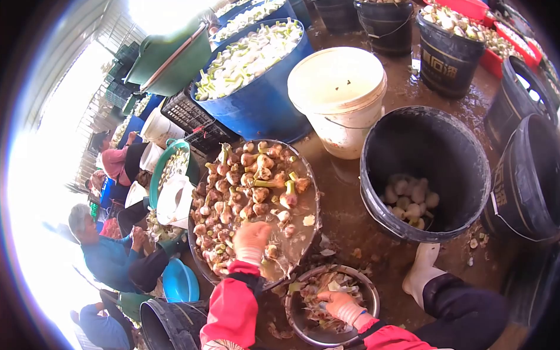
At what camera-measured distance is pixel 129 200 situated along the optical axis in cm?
125.9

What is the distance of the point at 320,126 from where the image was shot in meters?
0.59

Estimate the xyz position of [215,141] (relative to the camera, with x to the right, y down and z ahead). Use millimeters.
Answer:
(-418, -216, 1115)

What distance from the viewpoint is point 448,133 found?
12.51 inches

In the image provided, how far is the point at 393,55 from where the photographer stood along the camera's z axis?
0.81 m

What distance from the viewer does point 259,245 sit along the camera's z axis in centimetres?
44.0

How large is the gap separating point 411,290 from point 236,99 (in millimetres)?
877

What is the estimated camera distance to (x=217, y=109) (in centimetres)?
68.7

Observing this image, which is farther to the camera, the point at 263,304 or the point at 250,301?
the point at 263,304

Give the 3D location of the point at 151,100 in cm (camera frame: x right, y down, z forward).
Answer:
(-223.2, -126.4, 238.7)

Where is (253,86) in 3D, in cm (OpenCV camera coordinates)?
(-9.6, -30.6, 57.9)

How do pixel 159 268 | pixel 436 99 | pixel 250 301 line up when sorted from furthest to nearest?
1. pixel 159 268
2. pixel 436 99
3. pixel 250 301

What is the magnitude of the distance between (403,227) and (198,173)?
134.0cm

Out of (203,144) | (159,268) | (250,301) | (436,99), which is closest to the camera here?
(250,301)

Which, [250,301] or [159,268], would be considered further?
[159,268]

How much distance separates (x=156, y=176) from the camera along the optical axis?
129.9cm

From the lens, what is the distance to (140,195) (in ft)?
4.03

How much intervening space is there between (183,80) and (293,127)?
2.133 ft

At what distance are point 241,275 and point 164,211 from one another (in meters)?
0.77

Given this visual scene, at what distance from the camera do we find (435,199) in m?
0.47

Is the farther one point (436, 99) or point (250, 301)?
point (436, 99)

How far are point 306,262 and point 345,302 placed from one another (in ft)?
1.00

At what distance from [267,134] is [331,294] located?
764 millimetres
